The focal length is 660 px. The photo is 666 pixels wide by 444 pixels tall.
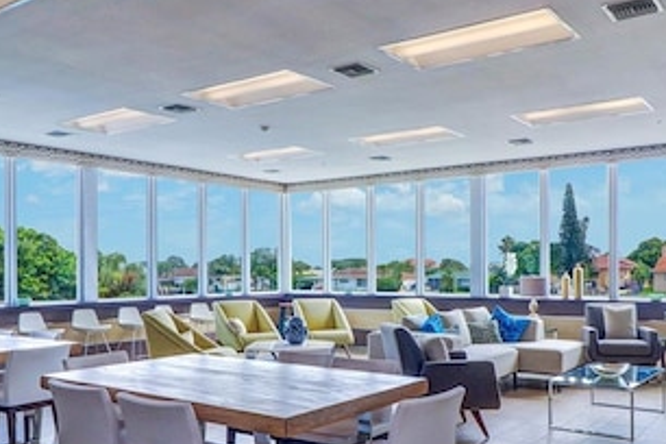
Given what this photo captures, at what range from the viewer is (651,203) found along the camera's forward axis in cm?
835

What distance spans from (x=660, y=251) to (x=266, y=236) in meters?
6.43

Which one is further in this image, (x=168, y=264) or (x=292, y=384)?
(x=168, y=264)

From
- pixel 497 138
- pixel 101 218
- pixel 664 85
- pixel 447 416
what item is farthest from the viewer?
pixel 101 218

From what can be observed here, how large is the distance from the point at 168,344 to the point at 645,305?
5841mm

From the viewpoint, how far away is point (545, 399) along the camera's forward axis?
649 centimetres

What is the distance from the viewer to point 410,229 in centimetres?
1066

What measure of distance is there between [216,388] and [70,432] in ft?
2.33

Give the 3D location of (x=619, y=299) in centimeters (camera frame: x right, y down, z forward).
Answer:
(379, 103, 845)

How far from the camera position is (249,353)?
747cm

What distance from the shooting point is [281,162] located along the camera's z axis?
31.5 feet

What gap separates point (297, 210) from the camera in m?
12.0

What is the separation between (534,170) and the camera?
365 inches

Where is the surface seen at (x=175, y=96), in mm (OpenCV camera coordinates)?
(-1399, -1103, 6100)

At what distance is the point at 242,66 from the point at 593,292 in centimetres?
592

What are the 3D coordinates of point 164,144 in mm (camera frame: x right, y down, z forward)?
(-2053, -925, 8321)

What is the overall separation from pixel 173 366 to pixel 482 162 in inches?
258

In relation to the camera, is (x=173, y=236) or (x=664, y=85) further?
(x=173, y=236)

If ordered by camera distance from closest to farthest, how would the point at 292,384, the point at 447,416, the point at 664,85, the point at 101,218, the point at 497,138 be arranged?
the point at 447,416, the point at 292,384, the point at 664,85, the point at 497,138, the point at 101,218

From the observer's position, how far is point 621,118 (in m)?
6.64

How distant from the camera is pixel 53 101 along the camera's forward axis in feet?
20.6

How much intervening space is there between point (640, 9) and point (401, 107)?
2768mm
